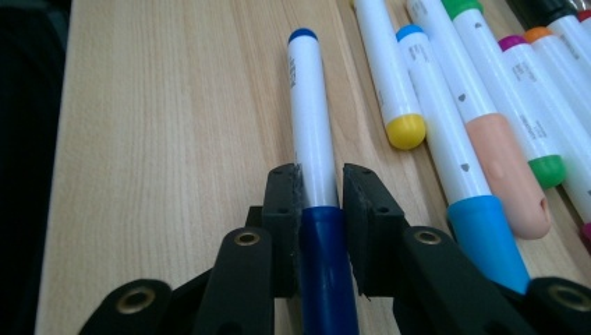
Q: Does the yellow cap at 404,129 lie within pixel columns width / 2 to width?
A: yes
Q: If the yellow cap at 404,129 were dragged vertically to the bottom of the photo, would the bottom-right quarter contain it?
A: yes
